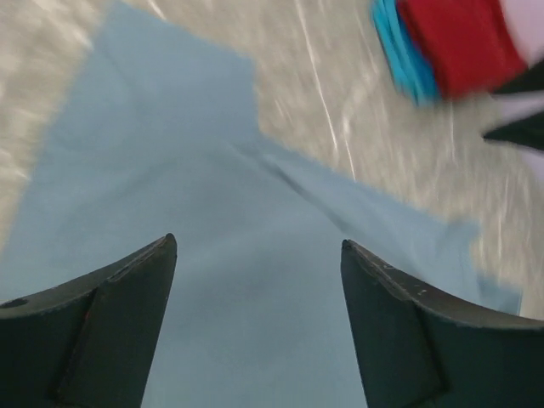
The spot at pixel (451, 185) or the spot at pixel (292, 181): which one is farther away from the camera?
the spot at pixel (451, 185)
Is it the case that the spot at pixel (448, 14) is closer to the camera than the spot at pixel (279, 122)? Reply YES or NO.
NO
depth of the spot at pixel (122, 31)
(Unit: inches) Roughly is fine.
16 inches
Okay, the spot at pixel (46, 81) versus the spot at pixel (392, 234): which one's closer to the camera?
the spot at pixel (46, 81)
